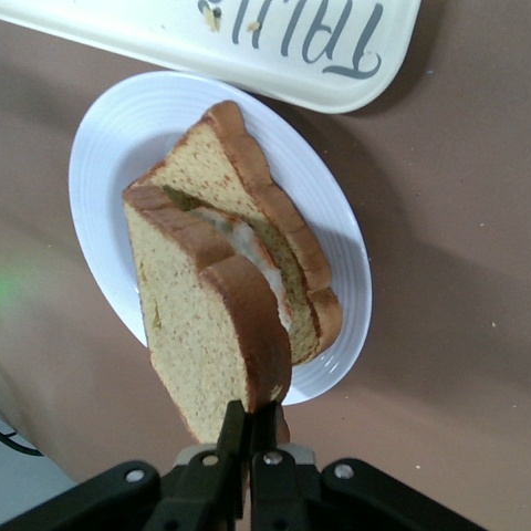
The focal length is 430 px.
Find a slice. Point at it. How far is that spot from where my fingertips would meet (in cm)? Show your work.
Where the fingertips would meet: pixel (253, 423), depth ≈ 16.4 cm
Slice: pixel (216, 168), depth ≈ 20.8 cm
Forward = object depth − fingertip depth = 20.8 − 16.4 = 4.4 cm
Right of the fingertips ≈ -2.1 cm
Down from the fingertips ≈ -10.8 cm
Distance = √(forward² + right² + down²) = √(4.4² + (-2.1)² + (-10.8)²) = 11.8 cm
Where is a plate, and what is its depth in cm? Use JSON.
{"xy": [135, 122], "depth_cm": 24.0}
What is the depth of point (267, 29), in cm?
20.8
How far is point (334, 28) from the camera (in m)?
0.193
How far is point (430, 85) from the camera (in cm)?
18.9
